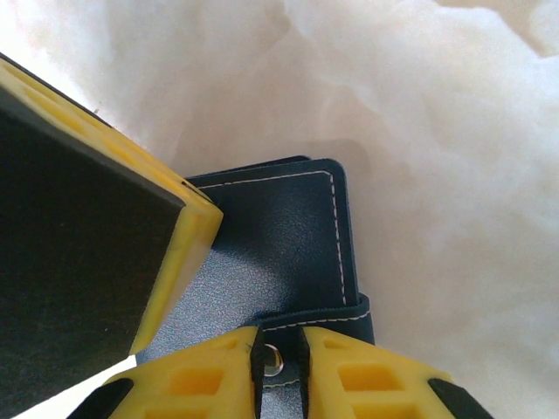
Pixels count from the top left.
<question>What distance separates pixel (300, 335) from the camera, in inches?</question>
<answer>3.4 in or so.</answer>
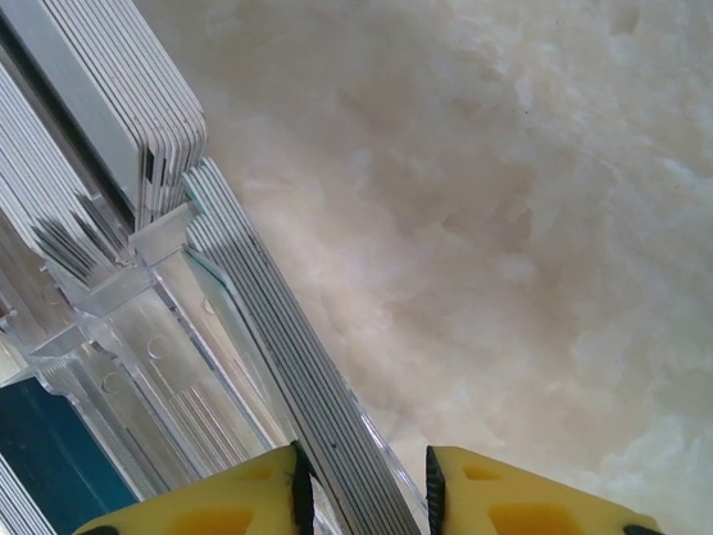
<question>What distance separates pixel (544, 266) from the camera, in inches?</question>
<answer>8.7 in or so.</answer>
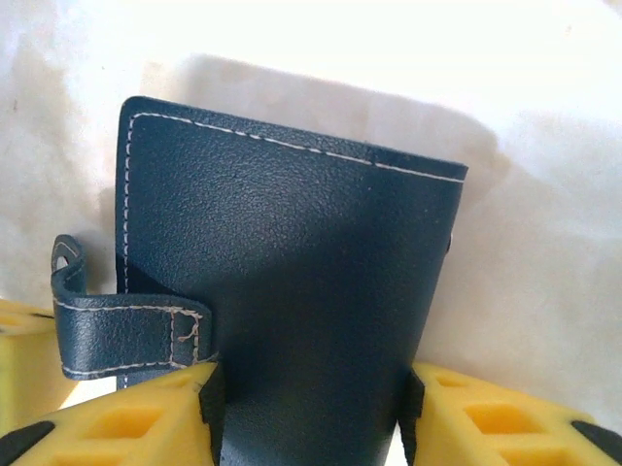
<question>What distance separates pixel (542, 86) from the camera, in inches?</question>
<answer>2.9 in or so.</answer>
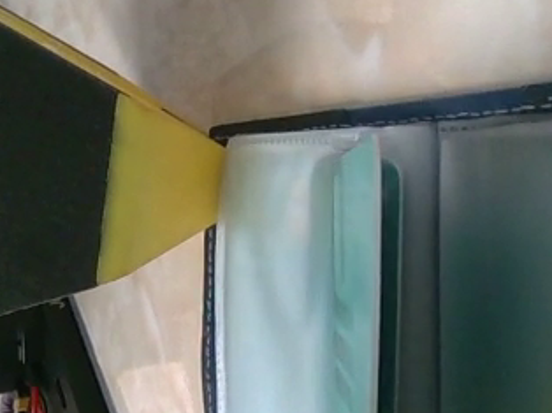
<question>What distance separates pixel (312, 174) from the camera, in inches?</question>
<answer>5.0 in or so.</answer>
